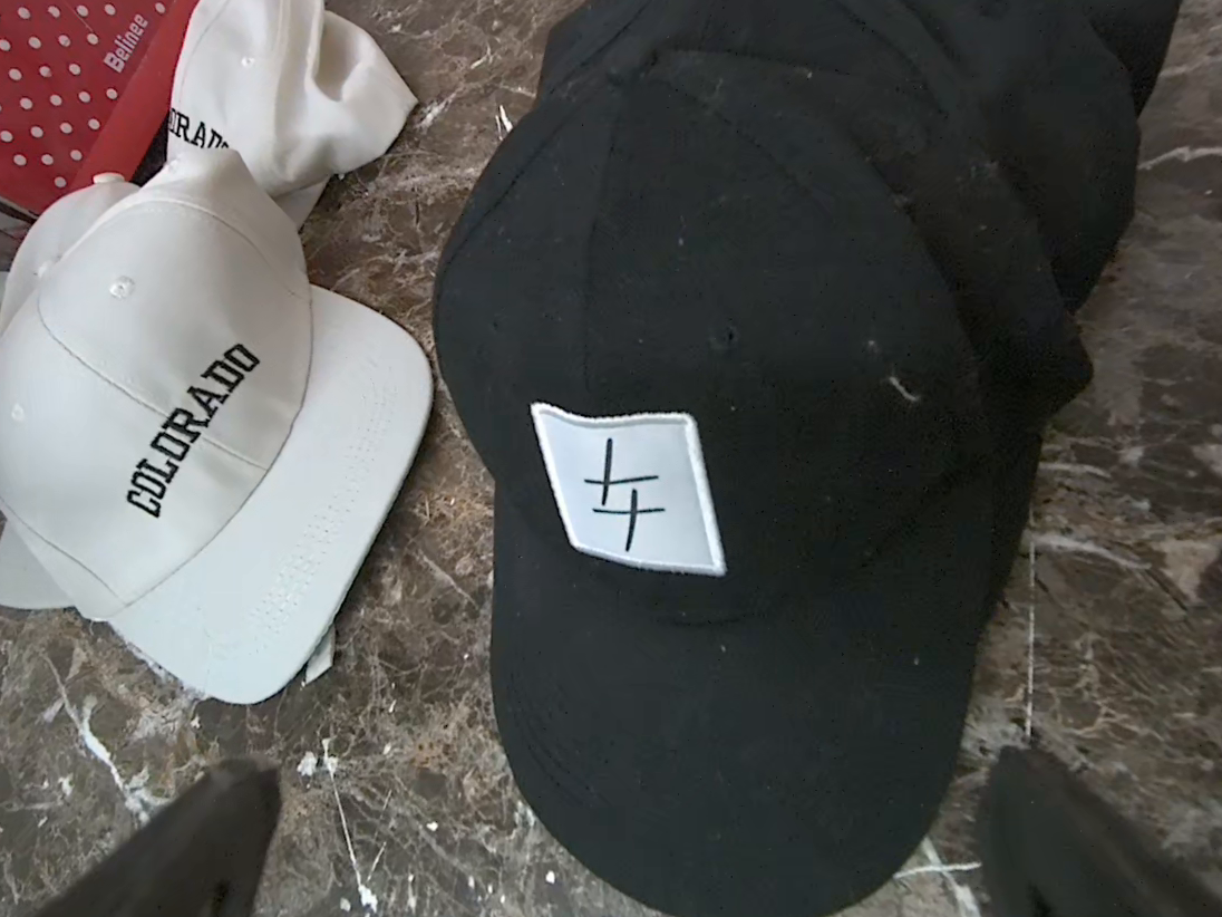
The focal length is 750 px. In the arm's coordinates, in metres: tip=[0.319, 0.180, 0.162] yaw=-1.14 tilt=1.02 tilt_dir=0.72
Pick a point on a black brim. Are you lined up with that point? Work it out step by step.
Black brim: pixel (727, 758)
Going straight down, the gripper lands at: (843, 795)
Gap right in the picture: about -0.030 m
Gap up in the picture: about 0.008 m
Picture right, in the arm's axes = (cos(yaw), sin(yaw)) = (cos(-1.14), sin(-1.14)) = (0.418, -0.909)
Picture up, in the arm's axes = (-sin(yaw), cos(yaw)) = (0.909, 0.418)
Move = gap right * picture right + gap up * picture up = -0.030 * (0.418, -0.909) + 0.008 * (0.909, 0.418) = (-0.005, 0.031) m
Target = tip + move = (0.319, 0.180) + (-0.005, 0.031) = (0.314, 0.211) m
Distance to move = sqrt((-0.005)^2 + 0.031^2) = 0.031 m
Lined up (within 0.02 m)? 0.031 >= 0.02, so no
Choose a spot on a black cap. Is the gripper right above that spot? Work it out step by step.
Black cap: pixel (764, 274)
Going straight down, the gripper lands at: (843, 795)
Gap right in the picture: about 0.011 m (measured in the arm's xy plane; from this camera angle, the point appears left of the landing spot)
Gap up in the picture: about 0.096 m
Picture right, in the arm's axes = (cos(yaw), sin(yaw)) = (cos(-1.14), sin(-1.14)) = (0.418, -0.909)
Picture up, in the arm's axes = (-sin(yaw), cos(yaw)) = (0.909, 0.418)
Move = gap right * picture right + gap up * picture up = 0.011 * (0.418, -0.909) + 0.096 * (0.909, 0.418) = (0.092, 0.030) m
Target = tip + move = (0.319, 0.180) + (0.092, 0.030) = (0.411, 0.210) m
Distance to move = sqrt(0.092^2 + 0.030^2) = 0.097 m
Lined up (within 0.02 m)? 0.097 >= 0.02, so no
